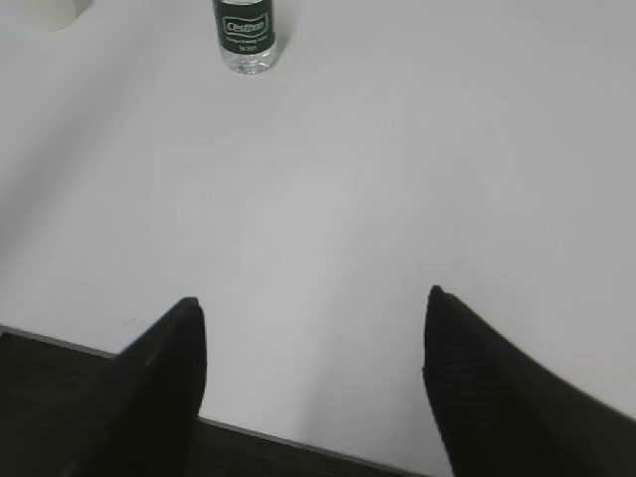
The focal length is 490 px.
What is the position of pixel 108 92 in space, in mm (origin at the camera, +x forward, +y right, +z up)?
(488, -210, 127)

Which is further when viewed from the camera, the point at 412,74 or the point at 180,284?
the point at 412,74

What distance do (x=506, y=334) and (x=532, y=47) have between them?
1.127ft

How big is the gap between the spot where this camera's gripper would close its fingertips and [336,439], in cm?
21.8

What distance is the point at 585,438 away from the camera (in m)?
0.064

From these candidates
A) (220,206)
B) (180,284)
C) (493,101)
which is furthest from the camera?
(493,101)

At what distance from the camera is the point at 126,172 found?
0.430m

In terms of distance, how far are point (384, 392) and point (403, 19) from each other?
0.424 metres

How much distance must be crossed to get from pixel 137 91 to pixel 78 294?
0.730ft

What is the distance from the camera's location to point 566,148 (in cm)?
45.0

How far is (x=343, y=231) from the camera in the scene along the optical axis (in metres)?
0.397

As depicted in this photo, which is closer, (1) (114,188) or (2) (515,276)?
(2) (515,276)

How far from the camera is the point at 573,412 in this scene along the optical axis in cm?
7.1

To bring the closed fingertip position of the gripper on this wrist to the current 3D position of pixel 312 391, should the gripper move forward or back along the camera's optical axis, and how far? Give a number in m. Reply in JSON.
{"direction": "forward", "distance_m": 0.203}

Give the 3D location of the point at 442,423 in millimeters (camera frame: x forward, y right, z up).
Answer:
(109, 27, -45)

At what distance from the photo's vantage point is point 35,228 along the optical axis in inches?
15.60

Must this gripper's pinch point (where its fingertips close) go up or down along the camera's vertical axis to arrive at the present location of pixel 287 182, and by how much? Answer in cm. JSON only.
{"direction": "up", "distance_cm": 5.9}

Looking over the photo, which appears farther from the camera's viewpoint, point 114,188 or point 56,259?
point 114,188

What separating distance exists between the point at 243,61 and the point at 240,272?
0.212 m

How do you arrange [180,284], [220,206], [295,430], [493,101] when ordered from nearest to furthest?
1. [295,430]
2. [180,284]
3. [220,206]
4. [493,101]

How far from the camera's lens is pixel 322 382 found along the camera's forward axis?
32.8 cm

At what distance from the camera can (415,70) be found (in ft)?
1.684

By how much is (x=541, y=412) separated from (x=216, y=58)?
51.3cm

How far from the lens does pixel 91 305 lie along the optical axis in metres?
0.358

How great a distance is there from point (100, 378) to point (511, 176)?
40.9 cm

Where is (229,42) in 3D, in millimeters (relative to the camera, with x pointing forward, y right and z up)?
(445, -83, 162)

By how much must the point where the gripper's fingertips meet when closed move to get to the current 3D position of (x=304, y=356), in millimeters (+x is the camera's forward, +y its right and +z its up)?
(217, -10, -69)
